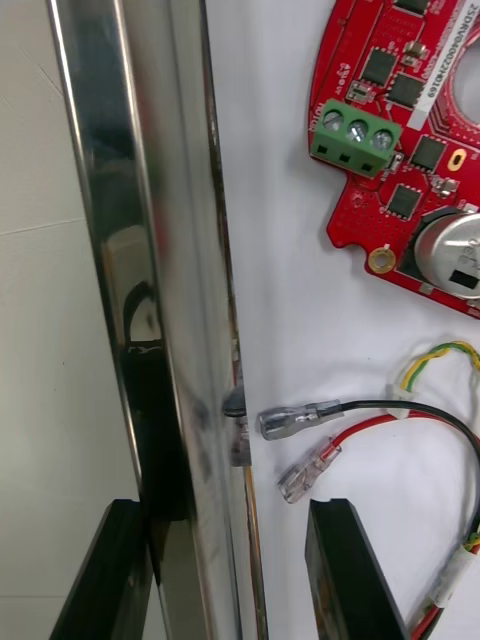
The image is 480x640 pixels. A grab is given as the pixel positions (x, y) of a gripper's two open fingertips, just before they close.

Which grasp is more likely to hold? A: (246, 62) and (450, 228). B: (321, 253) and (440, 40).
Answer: B

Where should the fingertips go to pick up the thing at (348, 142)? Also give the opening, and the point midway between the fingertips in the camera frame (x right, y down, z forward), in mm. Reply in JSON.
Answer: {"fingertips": [[319, 217], [386, 63]], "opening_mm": 32, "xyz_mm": [25, -37, 83]}

